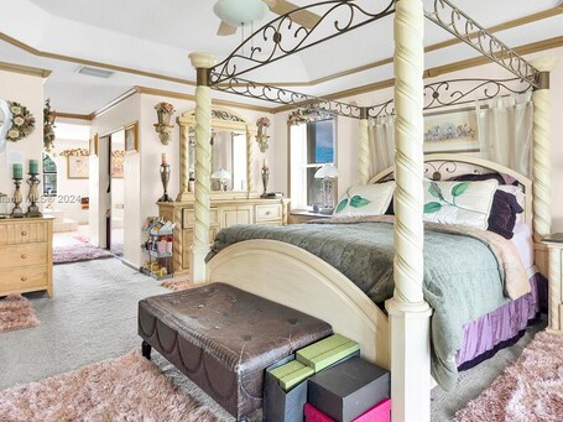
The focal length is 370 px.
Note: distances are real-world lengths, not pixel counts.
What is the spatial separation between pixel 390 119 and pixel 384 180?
69 cm

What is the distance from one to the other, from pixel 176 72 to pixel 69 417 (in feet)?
11.8

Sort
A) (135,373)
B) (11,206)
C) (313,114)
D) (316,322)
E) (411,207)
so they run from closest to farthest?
(411,207)
(316,322)
(135,373)
(11,206)
(313,114)

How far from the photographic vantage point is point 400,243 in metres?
1.49

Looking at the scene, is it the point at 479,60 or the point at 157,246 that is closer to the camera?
the point at 479,60

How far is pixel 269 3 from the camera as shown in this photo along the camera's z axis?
224 cm

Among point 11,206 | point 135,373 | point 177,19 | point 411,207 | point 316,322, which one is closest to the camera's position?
point 411,207

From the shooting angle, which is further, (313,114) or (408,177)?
(313,114)

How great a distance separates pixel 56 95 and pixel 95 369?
4.54 meters

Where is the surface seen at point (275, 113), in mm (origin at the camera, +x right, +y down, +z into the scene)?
(-76, -1574, 5866)

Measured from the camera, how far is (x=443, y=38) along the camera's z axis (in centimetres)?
313

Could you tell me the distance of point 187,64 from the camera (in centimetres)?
433

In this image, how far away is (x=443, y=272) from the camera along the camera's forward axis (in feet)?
5.62

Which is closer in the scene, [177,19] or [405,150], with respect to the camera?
[405,150]

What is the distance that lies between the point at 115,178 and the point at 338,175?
4915 mm

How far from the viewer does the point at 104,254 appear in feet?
20.7

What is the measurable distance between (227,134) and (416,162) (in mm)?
4292

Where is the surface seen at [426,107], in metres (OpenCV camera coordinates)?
(1.56, -1.11, 3.74)

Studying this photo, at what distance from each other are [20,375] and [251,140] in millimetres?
3976

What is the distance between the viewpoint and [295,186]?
225 inches

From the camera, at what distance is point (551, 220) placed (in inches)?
113

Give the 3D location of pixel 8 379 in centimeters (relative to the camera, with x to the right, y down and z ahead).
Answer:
(-160, 99, 237)

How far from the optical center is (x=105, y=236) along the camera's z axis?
6816mm
